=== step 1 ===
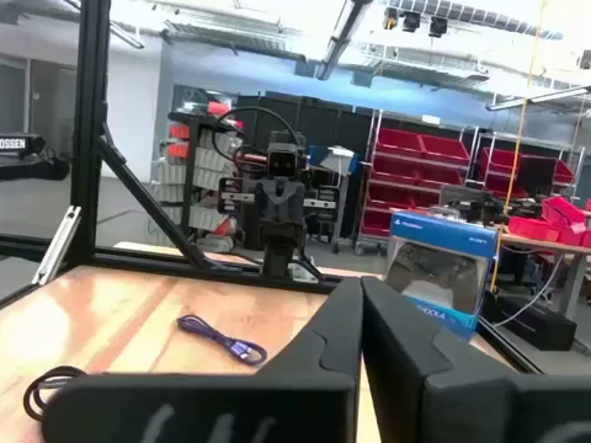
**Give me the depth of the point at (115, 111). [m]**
4.82 metres

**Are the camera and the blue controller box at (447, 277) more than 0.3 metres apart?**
yes

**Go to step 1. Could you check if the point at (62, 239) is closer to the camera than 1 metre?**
yes

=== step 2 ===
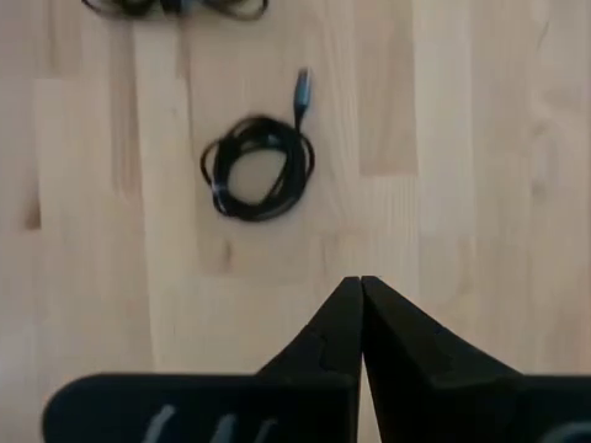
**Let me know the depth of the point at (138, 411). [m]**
0.04 metres

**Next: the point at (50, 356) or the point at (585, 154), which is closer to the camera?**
the point at (585, 154)

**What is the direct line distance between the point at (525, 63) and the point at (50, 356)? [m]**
0.48 metres

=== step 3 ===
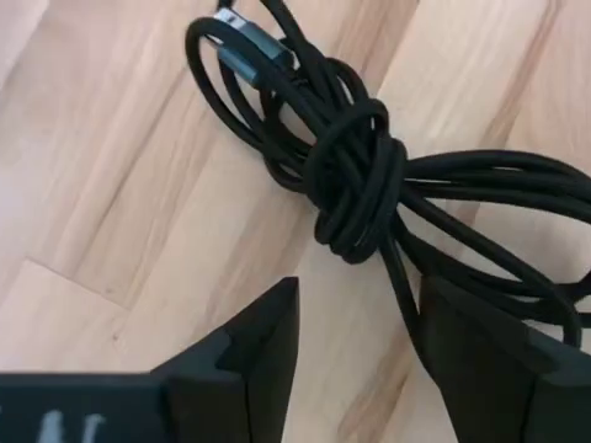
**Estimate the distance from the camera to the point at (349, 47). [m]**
0.14 metres

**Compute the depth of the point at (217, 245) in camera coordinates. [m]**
0.14 metres

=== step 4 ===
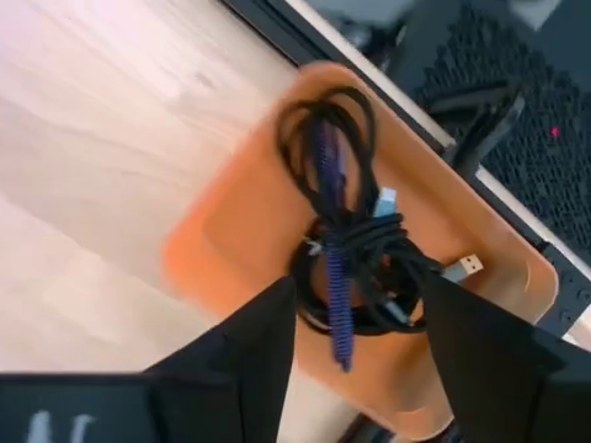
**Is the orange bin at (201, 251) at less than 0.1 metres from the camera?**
no

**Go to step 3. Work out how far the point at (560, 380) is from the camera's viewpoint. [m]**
0.05 metres

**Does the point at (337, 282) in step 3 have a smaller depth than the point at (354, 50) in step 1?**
yes

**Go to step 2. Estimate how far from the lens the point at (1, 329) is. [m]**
0.37 metres

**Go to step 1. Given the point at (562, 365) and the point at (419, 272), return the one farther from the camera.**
the point at (562, 365)

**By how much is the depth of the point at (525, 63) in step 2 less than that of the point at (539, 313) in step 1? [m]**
2.26 metres

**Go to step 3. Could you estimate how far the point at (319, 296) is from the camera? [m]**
0.13 metres

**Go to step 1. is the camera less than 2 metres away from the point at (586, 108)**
no

